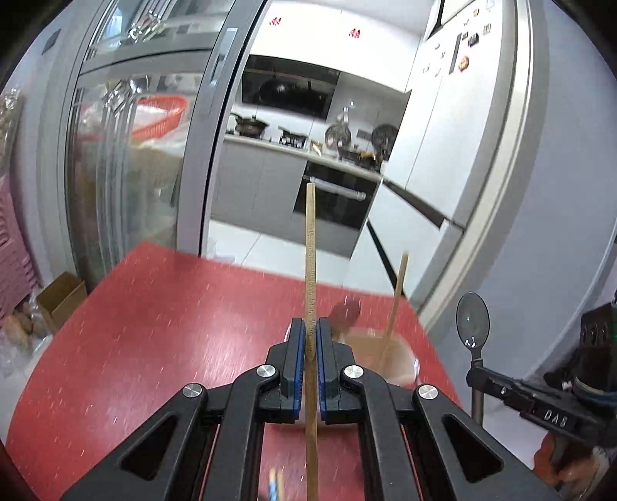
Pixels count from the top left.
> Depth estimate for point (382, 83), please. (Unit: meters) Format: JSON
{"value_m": 1.450}
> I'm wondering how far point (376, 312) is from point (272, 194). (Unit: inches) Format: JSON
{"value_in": 61.5}
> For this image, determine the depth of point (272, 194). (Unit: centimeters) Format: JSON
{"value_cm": 188.0}
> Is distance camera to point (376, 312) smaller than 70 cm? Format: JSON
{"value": true}
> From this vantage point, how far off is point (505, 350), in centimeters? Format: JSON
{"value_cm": 52.6}
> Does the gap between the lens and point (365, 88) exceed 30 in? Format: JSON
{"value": true}
